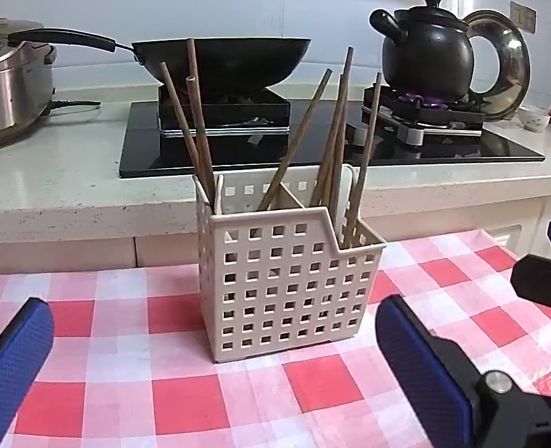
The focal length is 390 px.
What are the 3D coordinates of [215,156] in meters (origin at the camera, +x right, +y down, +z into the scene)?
(-0.078, -0.089, 0.504)

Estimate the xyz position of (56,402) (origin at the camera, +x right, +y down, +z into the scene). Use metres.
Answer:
(-0.168, 0.149, 0.255)

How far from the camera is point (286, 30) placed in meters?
0.908

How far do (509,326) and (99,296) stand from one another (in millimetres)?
457

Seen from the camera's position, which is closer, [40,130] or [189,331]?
[189,331]

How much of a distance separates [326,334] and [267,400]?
86mm

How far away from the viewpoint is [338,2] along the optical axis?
91.2cm

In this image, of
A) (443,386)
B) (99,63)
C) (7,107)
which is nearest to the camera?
(443,386)

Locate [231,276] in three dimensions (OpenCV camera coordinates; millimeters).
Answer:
(-31, 38, 282)

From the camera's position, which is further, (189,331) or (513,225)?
(513,225)

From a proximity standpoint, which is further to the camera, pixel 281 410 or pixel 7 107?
pixel 7 107

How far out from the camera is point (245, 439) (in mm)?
258

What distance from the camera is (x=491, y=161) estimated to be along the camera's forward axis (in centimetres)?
61.2

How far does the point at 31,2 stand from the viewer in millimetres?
671

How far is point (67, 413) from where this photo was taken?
0.248 m

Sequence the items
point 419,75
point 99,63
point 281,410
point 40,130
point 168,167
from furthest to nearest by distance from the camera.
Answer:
1. point 99,63
2. point 419,75
3. point 40,130
4. point 168,167
5. point 281,410

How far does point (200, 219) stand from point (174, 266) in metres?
0.165

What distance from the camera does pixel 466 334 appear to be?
1.219 feet

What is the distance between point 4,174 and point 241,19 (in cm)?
68.1

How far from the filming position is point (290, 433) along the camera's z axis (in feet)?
0.872

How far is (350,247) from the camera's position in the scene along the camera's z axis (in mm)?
351

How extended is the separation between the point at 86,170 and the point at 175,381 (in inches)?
11.53

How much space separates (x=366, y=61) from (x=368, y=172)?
65.1 cm
